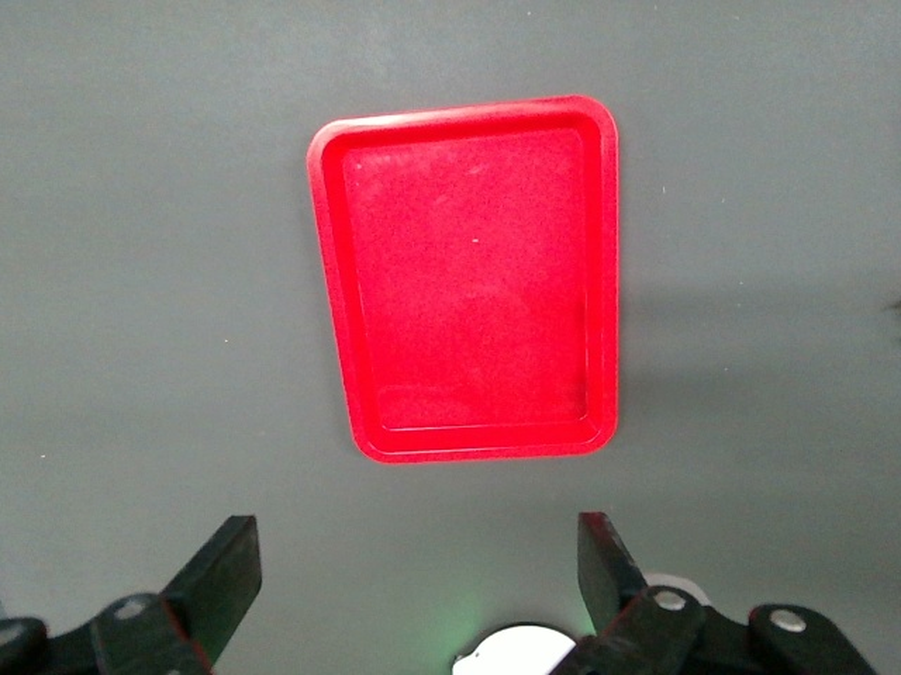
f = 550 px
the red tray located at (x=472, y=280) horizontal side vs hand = right
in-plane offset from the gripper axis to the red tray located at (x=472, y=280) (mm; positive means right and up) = [26, 91]
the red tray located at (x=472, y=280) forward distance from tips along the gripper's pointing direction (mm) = 366
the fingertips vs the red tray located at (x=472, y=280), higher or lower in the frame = lower
